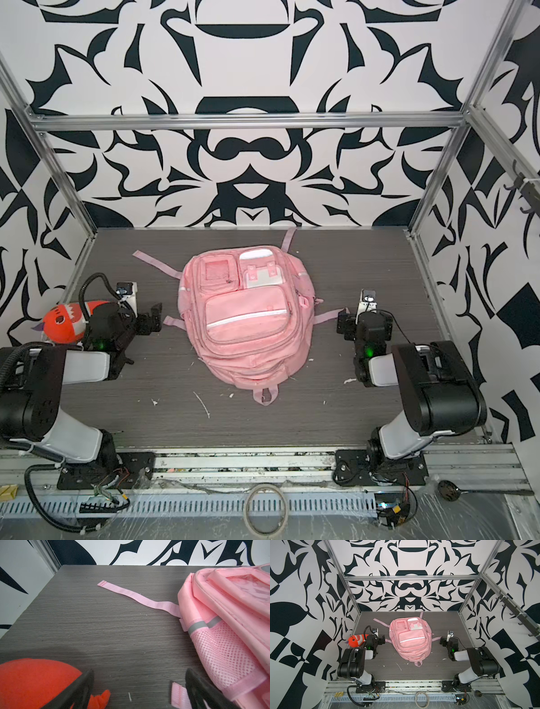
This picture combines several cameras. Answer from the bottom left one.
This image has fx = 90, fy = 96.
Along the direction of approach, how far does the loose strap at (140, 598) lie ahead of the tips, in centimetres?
I'd say 18.4 cm.

